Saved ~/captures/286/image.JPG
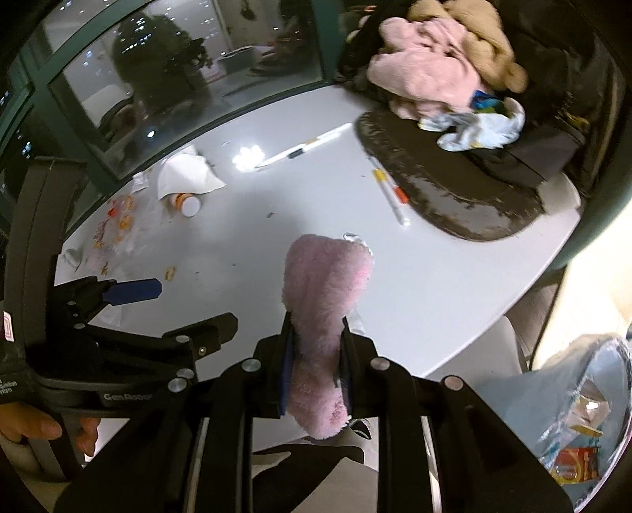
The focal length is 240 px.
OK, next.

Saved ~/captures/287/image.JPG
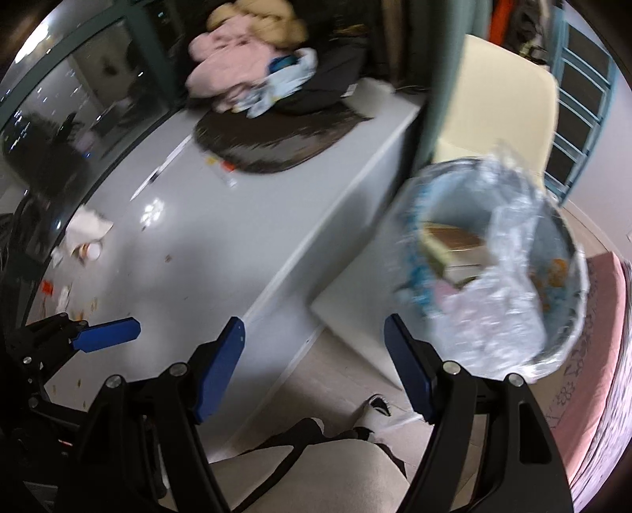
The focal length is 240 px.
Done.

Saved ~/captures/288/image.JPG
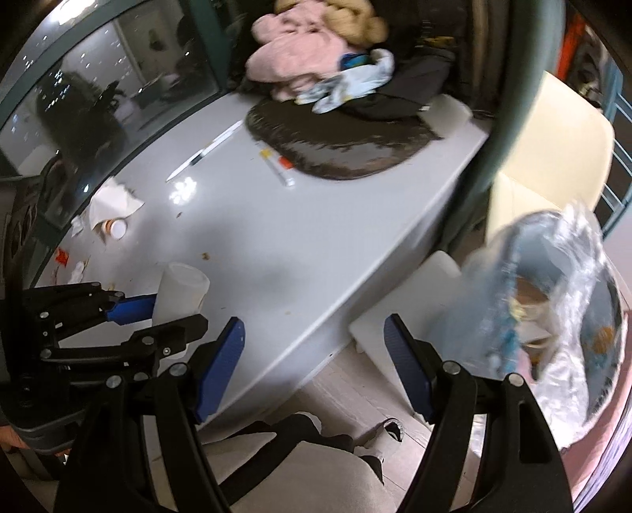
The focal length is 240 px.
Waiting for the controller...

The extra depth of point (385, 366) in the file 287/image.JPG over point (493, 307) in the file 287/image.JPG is 0.292 m.
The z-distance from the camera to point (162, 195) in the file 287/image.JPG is 0.449 m.
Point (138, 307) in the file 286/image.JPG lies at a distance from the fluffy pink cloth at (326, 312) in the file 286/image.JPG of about 0.423 m.
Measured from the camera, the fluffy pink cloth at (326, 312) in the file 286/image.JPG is 0.097 m away.
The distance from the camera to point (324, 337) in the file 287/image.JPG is 0.857 m.
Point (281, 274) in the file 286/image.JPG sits 0.340 m from the camera.
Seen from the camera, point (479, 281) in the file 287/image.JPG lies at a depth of 0.167 m.
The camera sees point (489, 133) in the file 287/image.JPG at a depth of 0.501 m.
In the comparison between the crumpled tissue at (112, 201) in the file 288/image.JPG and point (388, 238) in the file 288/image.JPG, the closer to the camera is point (388, 238) in the file 288/image.JPG.
